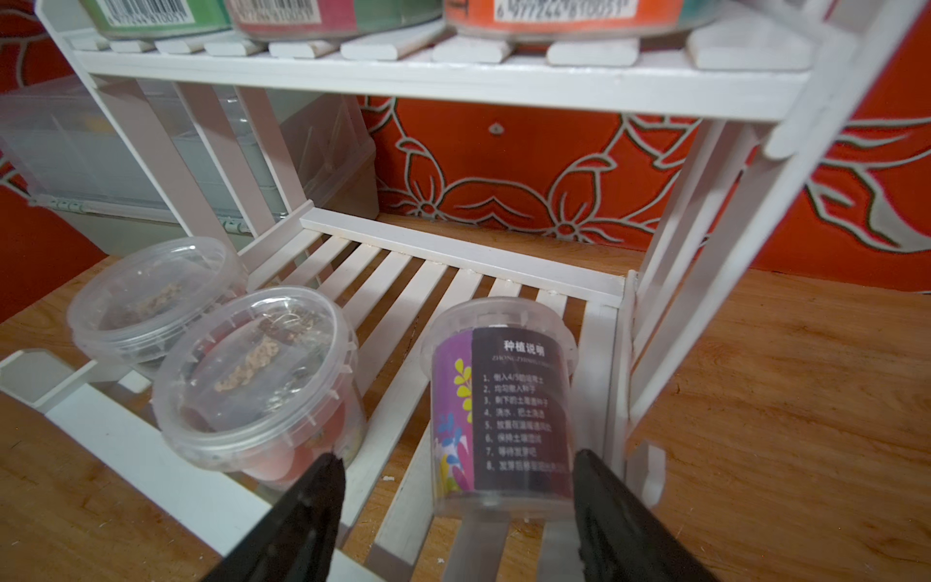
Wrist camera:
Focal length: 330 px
- fingertip proximity the container at (257, 405) or the green jar at (124, 19): container
